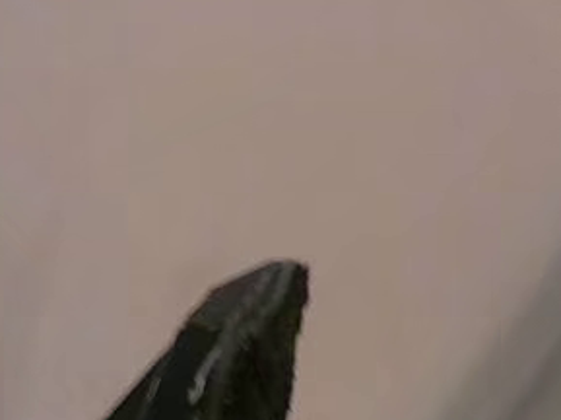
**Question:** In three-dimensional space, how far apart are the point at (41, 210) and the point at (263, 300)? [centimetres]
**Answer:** 33.2 cm

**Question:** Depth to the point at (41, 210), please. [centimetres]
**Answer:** 40.9 cm

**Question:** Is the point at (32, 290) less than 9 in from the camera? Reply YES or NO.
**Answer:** NO

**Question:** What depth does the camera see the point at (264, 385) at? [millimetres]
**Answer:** 94 mm

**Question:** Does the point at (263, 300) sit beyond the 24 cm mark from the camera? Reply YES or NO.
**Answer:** NO

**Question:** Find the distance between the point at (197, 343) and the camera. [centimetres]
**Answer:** 8.7 cm

